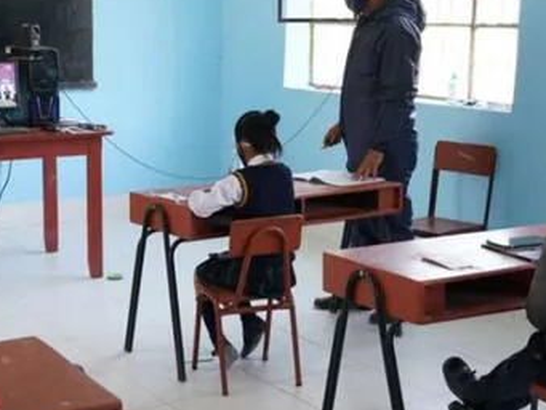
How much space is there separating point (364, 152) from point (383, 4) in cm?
68

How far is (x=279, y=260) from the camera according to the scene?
402 centimetres

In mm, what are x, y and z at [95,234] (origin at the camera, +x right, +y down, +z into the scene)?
(-926, 155, 5544)

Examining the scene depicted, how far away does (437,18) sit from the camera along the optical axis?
20.3 ft

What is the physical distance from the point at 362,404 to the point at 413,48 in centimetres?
173

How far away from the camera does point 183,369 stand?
4.06 metres

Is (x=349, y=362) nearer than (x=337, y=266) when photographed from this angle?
No

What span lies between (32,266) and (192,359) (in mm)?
1880

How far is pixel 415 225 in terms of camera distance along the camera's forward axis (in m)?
5.47

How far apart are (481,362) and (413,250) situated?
122 cm

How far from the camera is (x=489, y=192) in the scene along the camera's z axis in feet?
18.5

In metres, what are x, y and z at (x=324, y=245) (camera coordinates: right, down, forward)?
(0.31, 0.25, 6.50)

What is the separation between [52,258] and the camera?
236 inches

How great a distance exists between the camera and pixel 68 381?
2111 millimetres

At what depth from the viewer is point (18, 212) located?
708 cm

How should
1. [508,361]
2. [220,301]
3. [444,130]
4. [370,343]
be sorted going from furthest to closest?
[444,130] > [370,343] > [220,301] > [508,361]

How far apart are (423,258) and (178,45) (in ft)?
15.9

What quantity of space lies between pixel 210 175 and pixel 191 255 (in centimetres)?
203

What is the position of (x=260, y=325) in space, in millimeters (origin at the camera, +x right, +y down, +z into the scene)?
(-52, 484, 4295)

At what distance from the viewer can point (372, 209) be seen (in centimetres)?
460

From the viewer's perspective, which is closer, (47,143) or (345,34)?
(47,143)

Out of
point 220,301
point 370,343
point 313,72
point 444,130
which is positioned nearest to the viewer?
point 220,301

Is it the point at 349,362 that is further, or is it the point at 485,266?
the point at 349,362
